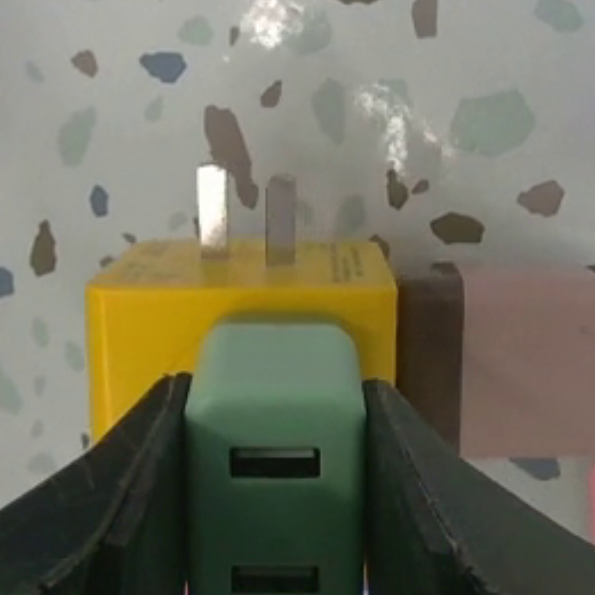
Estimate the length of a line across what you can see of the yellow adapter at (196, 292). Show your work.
Actual size ~ 6.2 cm
Opposite edges: (87, 314), (384, 256)
Size in pixels = sqrt((384 - 87)**2 + (314 - 256)**2) = 303 px
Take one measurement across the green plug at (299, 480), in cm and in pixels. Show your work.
Actual size ~ 1.9 cm
Opposite edges: (188, 480), (362, 480)
Size in pixels = 362 - 188 = 174 px
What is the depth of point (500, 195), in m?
0.223
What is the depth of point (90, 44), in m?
0.272
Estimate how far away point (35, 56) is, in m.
0.283
